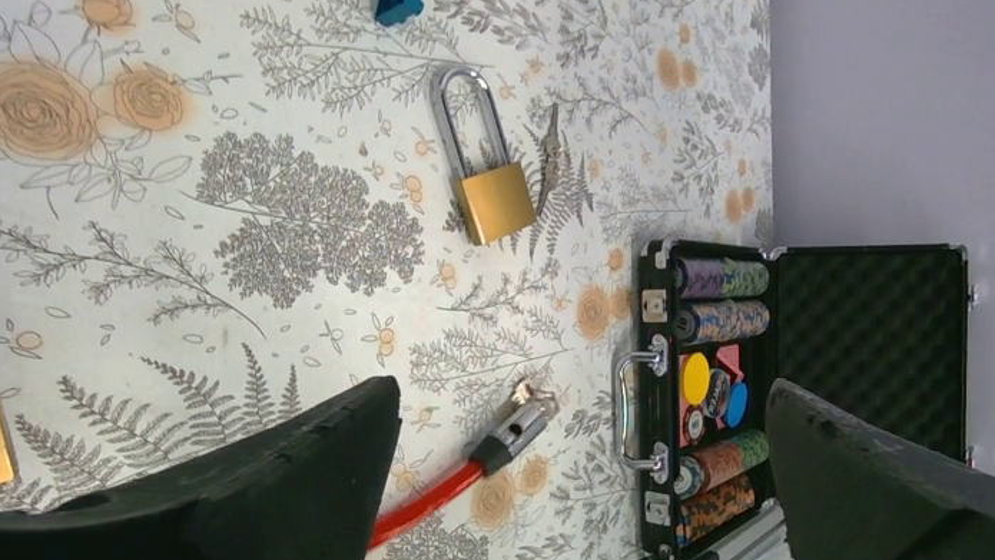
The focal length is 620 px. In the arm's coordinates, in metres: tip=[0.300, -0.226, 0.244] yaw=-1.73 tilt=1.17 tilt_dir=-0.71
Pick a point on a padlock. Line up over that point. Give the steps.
Padlock: pixel (491, 194)
Spot straight below the gripper: (211, 357)
Error right in the picture ≈ 0.164 m
Error up in the picture ≈ 0.105 m
Picture right, in the arm's axes = (cos(yaw), sin(yaw)) = (cos(-1.73), sin(-1.73)) = (-0.159, -0.987)
Picture up, in the arm's axes = (-sin(yaw), cos(yaw)) = (0.987, -0.159)
Move = error right × picture right + error up × picture up = 0.164 × (-0.159, -0.987) + 0.105 × (0.987, -0.159) = (0.078, -0.179) m
New position = tip + move = (0.300, -0.226) + (0.078, -0.179) = (0.378, -0.405) m
Length of the move = √(0.078² + (-0.179)²) = 0.195 m
Lined up to begin with (within 0.02 m)? 0.195 ≥ 0.02, so no
